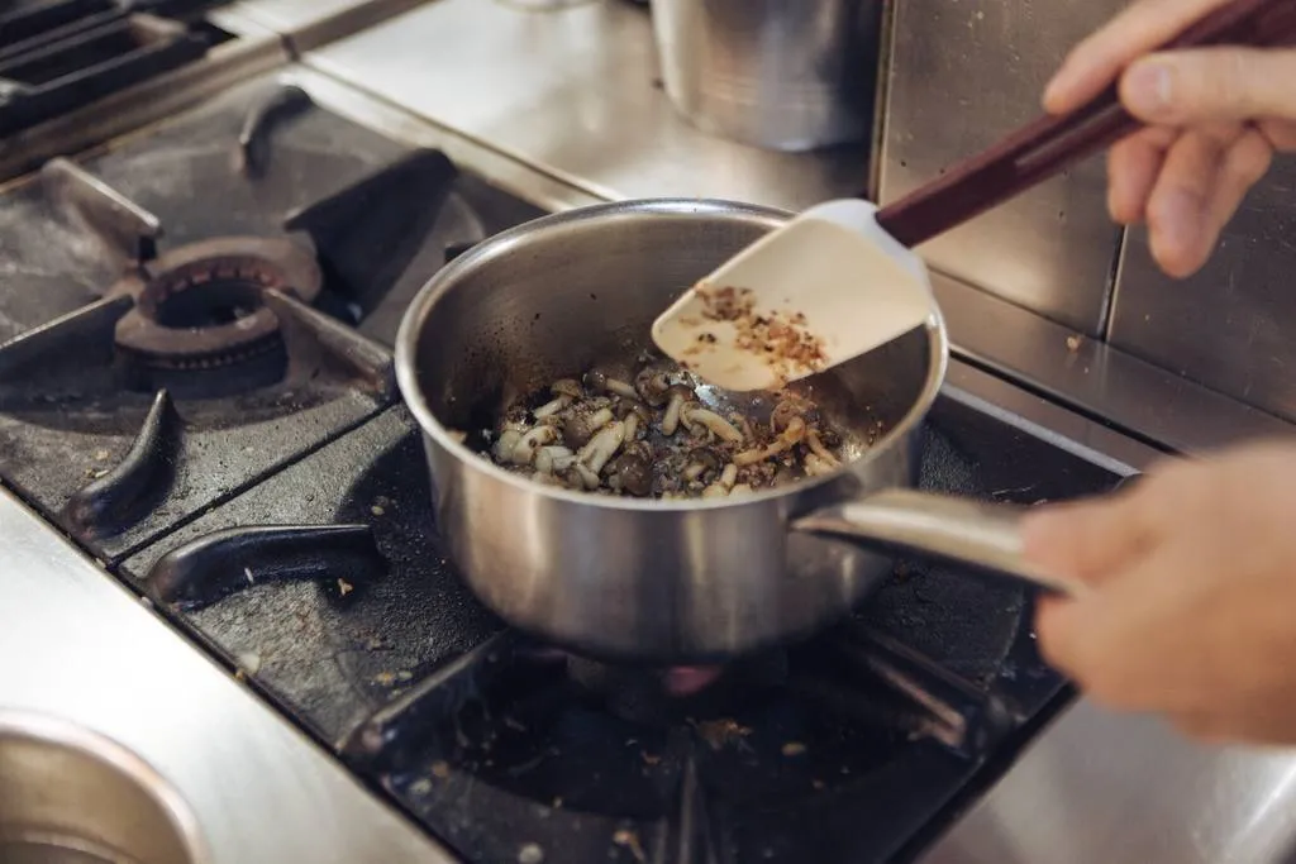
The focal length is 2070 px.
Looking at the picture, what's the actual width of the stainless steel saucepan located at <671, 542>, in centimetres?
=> 15 centimetres
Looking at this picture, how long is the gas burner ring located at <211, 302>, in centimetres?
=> 9 centimetres
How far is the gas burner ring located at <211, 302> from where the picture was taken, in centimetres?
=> 88 centimetres
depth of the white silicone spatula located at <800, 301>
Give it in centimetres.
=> 72 centimetres
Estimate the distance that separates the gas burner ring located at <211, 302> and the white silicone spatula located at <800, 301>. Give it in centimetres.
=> 29 centimetres
